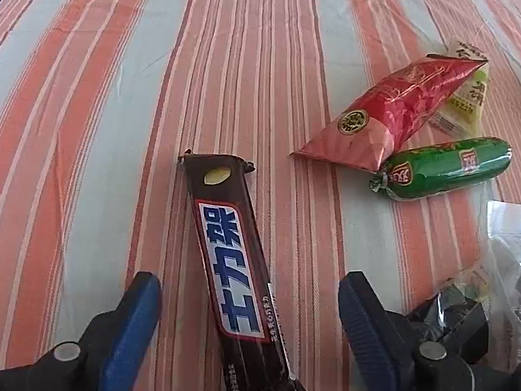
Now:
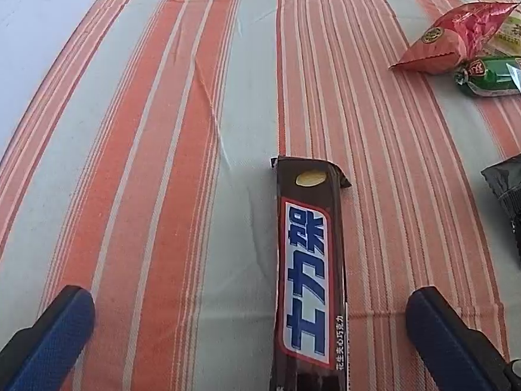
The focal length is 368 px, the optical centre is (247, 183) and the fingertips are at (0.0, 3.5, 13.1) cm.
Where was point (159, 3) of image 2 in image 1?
[45, 31]
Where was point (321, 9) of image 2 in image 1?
[229, 48]
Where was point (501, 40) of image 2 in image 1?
[452, 106]
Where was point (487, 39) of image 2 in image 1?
[431, 112]
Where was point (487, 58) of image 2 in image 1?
[420, 152]
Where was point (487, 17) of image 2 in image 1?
[437, 87]
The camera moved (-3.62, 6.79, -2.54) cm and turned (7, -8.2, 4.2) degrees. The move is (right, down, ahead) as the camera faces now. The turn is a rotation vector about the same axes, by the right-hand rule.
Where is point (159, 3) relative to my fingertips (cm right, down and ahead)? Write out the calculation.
Same point in image 1: (45, 31)
Lens distortion: noticeable, but triangulation still works here
Corrected for the turn = (45, 31) rotated by (-7, 8.2, -4.2) degrees = (107, 101)
Disparity in y = 101 − 3 = 98 px
Pixels from centre = 101 − 183 = -82 px
Depth = (focal length × move down − pixels from centre × move ahead) ÷ disparity = (368 × 6.79 − (-82) × (-2.54)) ÷ 98 = (2498.72 − 208.28) ÷ 98 = 2290.44 ÷ 98 = 23.4 cm
Right of the camera ≈ -6.2 cm
Down from the camera ≈ -12.8 cm
Offset = (right, down, depth) − fingertips = (-6.2, -12.8, 23.4) − (0.0, 3.5, 13.1) = (-6.2, -16.3, 10.3) cm
If I closed now, would that point be between the fingertips? no
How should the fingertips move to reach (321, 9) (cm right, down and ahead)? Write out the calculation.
Same point in image 1: (229, 48)
Lens distortion: too large to triangulate
Estimated depth ≈ 22.4 cm
Right of the camera ≈ 5.0 cm
Down from the camera ≈ -11.7 cm
Offset = (right, down, depth) − fingertips = (5.0, -11.7, 22.4) − (0.0, 3.5, 13.1) = (5.0, -15.2, 9.3) cm
If I closed now, would that point be between the fingertips? no
